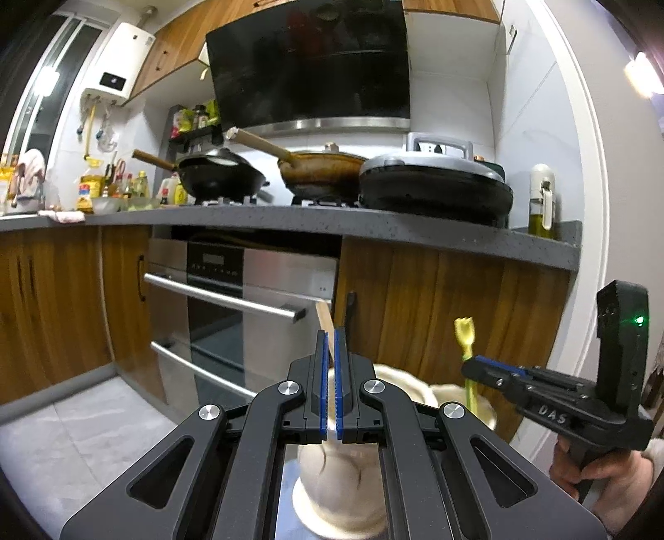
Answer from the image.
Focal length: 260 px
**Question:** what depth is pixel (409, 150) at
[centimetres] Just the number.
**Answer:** 42.5

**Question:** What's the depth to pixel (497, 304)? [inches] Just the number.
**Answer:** 14.5

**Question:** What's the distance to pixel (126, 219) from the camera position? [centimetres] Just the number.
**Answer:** 61.8

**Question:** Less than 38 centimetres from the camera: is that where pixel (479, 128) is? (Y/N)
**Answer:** N

